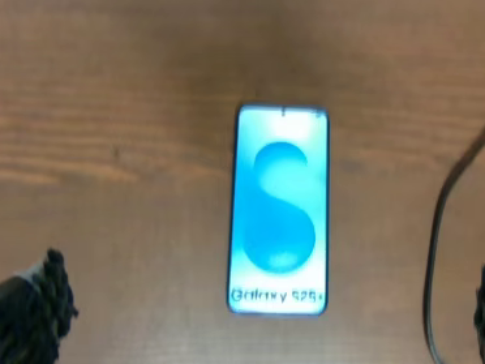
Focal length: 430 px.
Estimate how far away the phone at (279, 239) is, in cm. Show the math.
Real size ≈ 15.9 cm
Endpoints: (276, 313), (285, 105)
Apparent size = √((285 − 276)² + (313 − 105)²) = 208 px
Distance = focal length × real size ÷ apparent size = 430 × 15.9 ÷ 208 = 32.9 cm
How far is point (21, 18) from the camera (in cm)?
35.1
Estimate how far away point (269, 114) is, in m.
0.342
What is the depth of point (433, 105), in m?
0.365
